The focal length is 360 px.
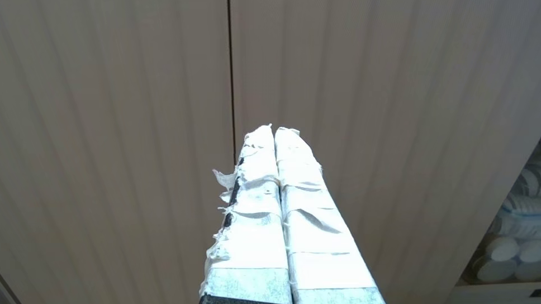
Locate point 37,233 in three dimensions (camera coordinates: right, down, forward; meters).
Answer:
(-0.366, 0.128, 0.542)

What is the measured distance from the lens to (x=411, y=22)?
40.6 centimetres

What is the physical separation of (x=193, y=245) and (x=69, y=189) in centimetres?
20.8

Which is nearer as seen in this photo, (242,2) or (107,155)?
(242,2)

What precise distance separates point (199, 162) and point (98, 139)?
13.1 cm

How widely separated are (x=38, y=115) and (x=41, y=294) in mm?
410

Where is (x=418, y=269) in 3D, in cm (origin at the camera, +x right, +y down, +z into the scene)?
(27.1, 21.7, 68.6)

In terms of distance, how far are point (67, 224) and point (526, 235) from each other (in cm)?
84.1

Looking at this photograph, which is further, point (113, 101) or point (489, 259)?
point (489, 259)

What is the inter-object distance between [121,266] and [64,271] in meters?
0.102

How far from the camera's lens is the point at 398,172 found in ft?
1.756

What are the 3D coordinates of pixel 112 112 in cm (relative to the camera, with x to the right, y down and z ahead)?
(-19.0, -4.8, 42.6)

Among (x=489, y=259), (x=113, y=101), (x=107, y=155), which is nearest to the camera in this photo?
(x=113, y=101)

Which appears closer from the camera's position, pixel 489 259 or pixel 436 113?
pixel 436 113

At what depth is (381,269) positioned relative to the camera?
2.214 feet

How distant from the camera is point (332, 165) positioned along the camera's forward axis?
0.514 meters

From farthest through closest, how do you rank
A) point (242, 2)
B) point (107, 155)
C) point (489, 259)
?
1. point (489, 259)
2. point (107, 155)
3. point (242, 2)

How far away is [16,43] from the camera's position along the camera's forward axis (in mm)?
368

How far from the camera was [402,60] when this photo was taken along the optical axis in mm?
431

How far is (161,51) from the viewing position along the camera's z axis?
1.279 ft

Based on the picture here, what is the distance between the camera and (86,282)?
0.626 m

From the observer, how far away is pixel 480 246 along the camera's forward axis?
0.808 metres

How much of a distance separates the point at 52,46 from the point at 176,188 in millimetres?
234
